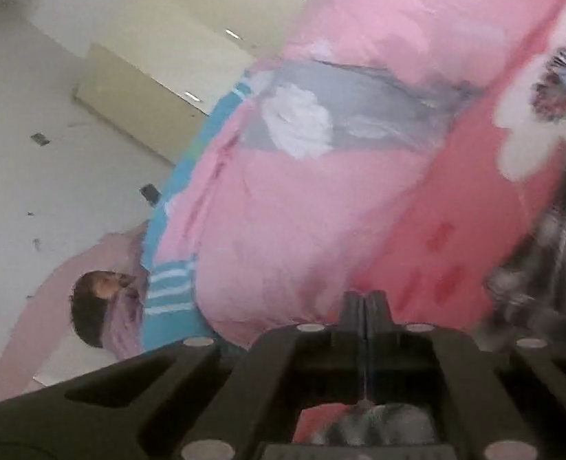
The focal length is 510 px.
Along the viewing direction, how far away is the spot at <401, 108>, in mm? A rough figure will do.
Depth: 629 millimeters.
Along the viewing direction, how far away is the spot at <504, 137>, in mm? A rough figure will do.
Depth: 513 millimeters.
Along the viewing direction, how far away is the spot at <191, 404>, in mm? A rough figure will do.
Depth: 78 millimeters.
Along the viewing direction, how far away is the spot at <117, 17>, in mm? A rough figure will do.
Depth: 2207 millimeters.
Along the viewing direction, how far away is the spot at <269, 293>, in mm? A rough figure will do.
Depth: 702 millimeters.
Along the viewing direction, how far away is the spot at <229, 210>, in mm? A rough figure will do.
Depth: 730 millimeters.
